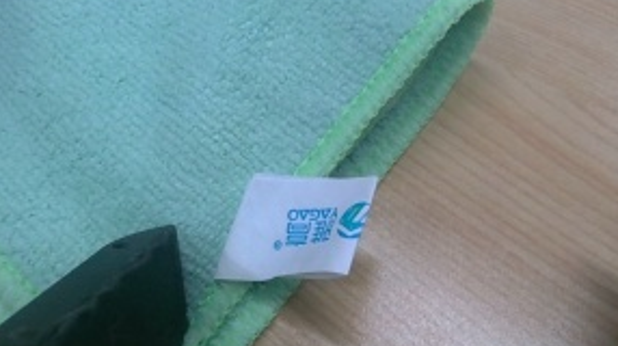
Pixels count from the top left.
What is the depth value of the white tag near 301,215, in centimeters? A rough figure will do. 8 centimeters or so.
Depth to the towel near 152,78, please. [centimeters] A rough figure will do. It's roughly 10 centimeters from the lens.
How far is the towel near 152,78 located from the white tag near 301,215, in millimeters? 46 millimeters
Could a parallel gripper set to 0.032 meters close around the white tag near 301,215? yes
